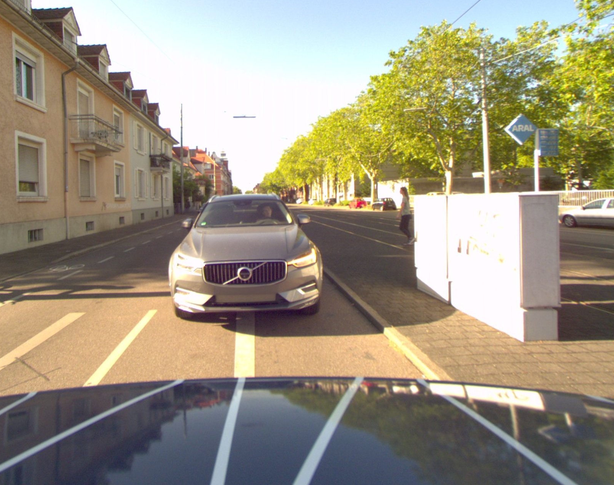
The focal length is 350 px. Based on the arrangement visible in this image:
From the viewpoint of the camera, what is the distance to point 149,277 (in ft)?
24.6

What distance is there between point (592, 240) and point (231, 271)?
47.0 ft

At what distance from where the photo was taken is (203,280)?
3572mm

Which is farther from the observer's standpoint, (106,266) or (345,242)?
(345,242)

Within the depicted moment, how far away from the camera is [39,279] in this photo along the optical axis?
714 centimetres

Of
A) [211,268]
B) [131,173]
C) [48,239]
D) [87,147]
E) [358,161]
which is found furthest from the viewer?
[358,161]

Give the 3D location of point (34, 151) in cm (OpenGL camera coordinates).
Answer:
(-961, 310, -1042)

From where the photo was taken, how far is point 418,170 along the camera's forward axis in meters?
72.4

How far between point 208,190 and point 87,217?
180 ft

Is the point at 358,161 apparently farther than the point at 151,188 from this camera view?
Yes

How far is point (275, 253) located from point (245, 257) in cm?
38

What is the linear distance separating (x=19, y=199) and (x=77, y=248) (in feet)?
8.06

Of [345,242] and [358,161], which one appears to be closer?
[345,242]

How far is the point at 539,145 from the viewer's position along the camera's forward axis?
26.5 meters

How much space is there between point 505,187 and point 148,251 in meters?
48.0

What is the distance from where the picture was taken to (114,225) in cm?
1732

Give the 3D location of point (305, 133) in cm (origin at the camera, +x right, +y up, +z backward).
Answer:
(-91, 2367, -7451)

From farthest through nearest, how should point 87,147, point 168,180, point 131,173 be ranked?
point 168,180
point 131,173
point 87,147

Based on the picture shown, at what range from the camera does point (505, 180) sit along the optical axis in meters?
45.5

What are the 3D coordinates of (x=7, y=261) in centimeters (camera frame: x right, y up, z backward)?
(-855, -62, -861)

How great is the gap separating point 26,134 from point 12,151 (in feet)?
3.09

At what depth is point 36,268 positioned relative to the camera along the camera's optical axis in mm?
8210

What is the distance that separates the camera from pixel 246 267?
12.9 ft
